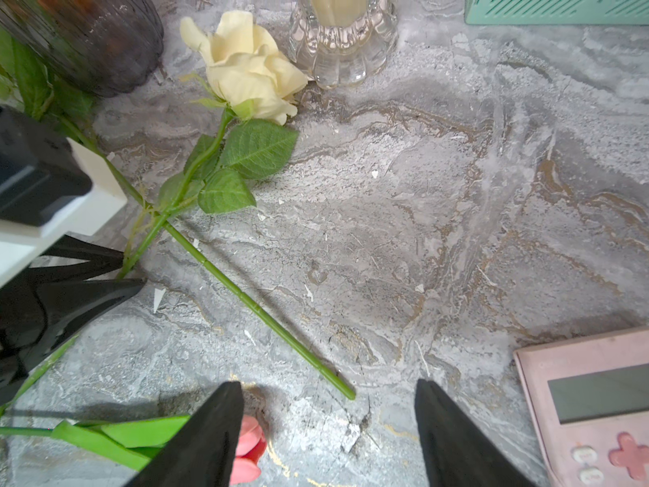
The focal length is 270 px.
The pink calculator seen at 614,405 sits 17.8 centimetres from the gripper's fingertips.
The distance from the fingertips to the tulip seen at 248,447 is 11.2 centimetres.
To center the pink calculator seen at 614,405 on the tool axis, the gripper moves 16.3 centimetres to the right and 6.1 centimetres down.
